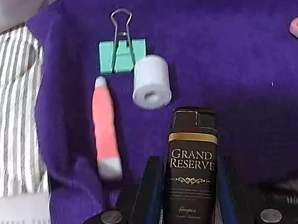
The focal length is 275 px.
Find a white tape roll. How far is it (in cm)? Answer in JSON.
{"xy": [152, 80], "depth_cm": 20.4}
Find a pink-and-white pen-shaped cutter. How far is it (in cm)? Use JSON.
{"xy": [105, 128], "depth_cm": 19.1}
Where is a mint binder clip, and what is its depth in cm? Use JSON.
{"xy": [121, 49], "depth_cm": 23.3}
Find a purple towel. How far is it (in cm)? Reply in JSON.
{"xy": [238, 51], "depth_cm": 27.8}
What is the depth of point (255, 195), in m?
0.090
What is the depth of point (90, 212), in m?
0.130
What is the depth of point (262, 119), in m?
0.229
